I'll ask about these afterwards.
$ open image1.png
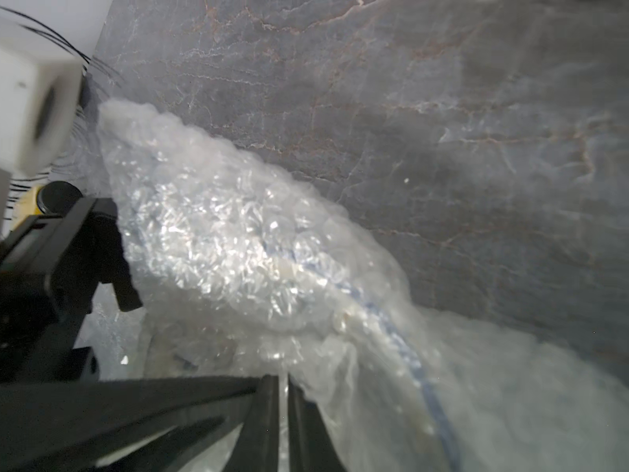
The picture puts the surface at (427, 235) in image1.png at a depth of 12.3cm.
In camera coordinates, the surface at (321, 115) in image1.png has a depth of 15.6cm.
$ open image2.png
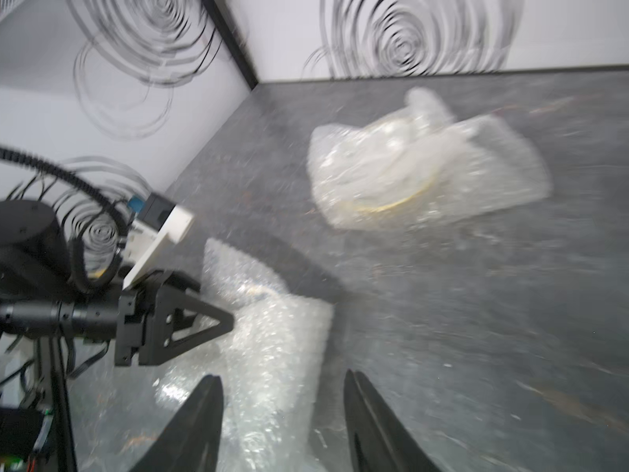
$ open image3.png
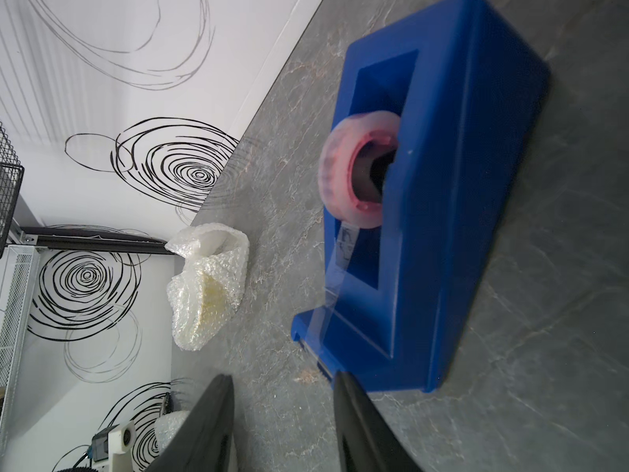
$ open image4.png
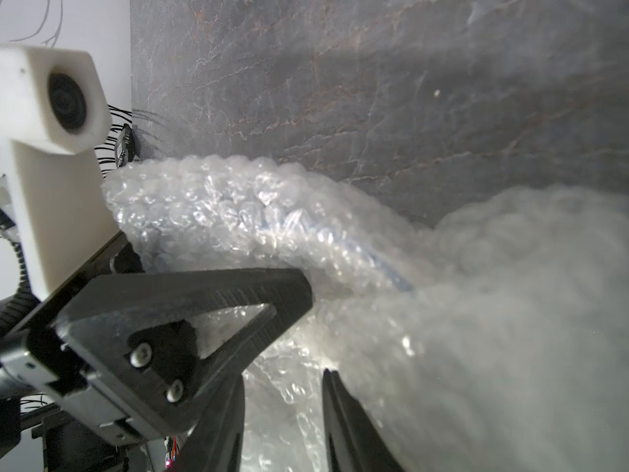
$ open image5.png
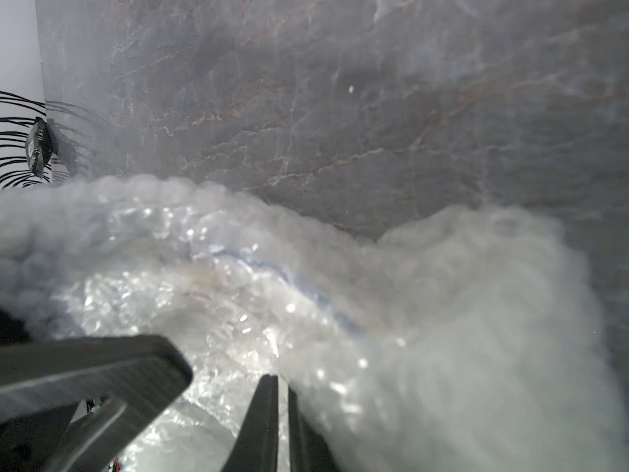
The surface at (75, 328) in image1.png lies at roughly 10.0cm from the camera.
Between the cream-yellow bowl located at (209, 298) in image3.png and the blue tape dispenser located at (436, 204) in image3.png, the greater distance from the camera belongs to the cream-yellow bowl.
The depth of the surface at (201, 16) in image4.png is 22.0cm.
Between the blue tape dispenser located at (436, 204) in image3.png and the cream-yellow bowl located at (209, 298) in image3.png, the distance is 30.6cm.
